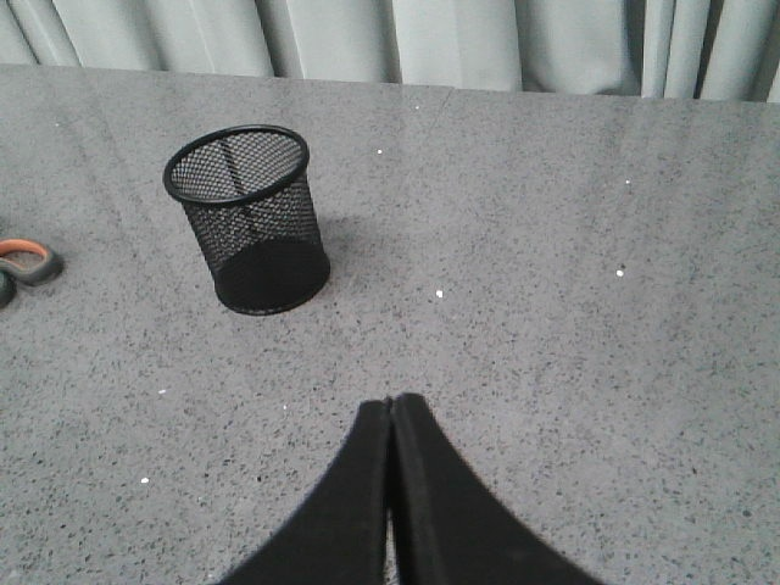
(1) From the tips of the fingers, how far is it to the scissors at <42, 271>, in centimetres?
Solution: 42.3
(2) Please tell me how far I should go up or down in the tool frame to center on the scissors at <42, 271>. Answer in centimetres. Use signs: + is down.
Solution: 8.0
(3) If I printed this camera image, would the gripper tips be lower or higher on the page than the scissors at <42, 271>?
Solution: lower
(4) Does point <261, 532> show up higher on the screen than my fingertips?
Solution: no
